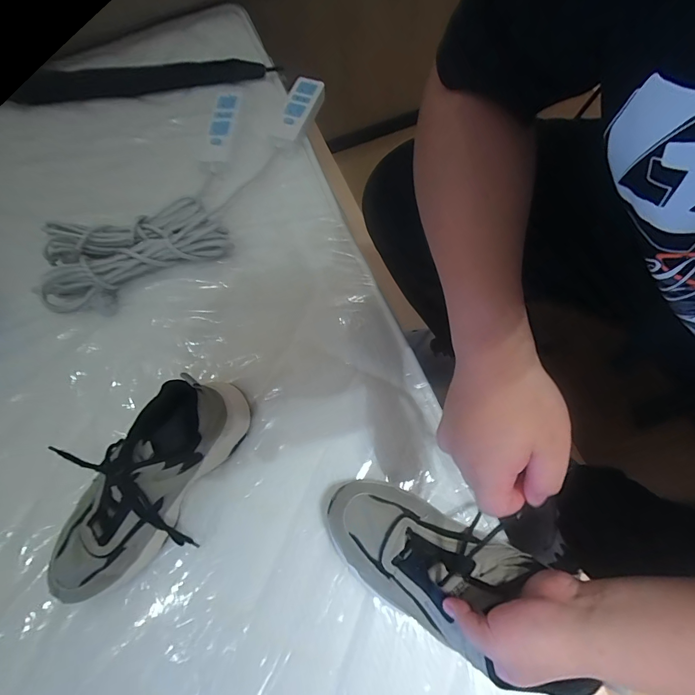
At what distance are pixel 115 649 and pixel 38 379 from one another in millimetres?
351

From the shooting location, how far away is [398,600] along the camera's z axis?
1.224 feet

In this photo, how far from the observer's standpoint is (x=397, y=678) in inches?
15.20

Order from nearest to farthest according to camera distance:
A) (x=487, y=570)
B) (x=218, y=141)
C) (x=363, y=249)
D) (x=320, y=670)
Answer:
1. (x=487, y=570)
2. (x=320, y=670)
3. (x=218, y=141)
4. (x=363, y=249)

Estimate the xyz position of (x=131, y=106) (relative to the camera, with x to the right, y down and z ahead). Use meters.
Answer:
(-0.375, -0.418, 0.653)

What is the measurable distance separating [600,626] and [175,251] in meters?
0.61

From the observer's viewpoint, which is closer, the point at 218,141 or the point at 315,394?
the point at 315,394

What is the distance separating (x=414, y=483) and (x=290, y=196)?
47.0 centimetres

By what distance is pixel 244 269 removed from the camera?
56.6cm

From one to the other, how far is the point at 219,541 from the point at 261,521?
52 millimetres

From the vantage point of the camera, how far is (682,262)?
25.1 cm

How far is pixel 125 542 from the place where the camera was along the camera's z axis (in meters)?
0.39

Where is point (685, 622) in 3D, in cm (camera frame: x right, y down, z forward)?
(20.8, 16.9, 23.1)

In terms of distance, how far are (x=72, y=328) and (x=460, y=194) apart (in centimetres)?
55.5

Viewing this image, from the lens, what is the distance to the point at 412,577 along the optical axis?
0.36 metres

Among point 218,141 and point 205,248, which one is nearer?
point 205,248

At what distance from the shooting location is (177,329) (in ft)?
1.78

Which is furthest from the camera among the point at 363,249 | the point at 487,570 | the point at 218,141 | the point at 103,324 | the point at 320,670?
the point at 363,249

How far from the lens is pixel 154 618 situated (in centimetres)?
41.4

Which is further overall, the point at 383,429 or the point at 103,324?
the point at 103,324

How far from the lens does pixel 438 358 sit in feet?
2.25

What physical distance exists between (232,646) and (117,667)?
129 mm

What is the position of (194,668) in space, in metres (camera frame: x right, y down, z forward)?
(-0.162, 0.341, 0.398)
